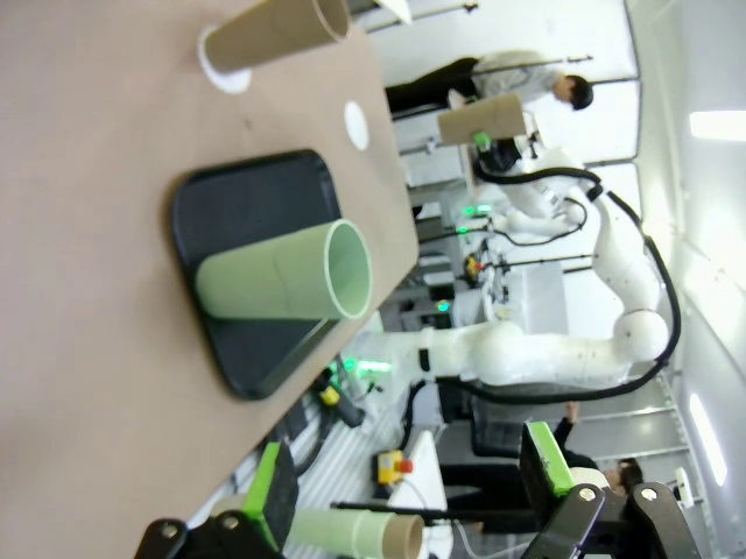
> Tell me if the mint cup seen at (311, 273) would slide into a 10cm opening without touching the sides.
Yes.
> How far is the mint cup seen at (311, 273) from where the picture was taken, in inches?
Approx. 13.0in.
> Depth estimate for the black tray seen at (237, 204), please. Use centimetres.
Approx. 46.6cm.
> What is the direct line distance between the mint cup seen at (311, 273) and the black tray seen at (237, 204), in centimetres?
Approx. 19.3cm.
